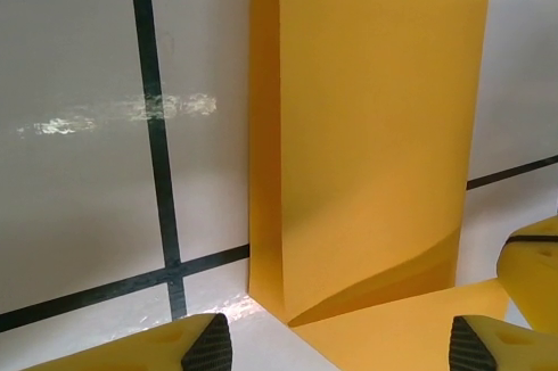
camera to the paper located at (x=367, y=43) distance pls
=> approximately 0.132 metres
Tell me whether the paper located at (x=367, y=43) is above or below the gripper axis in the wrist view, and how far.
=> up 0.047 metres
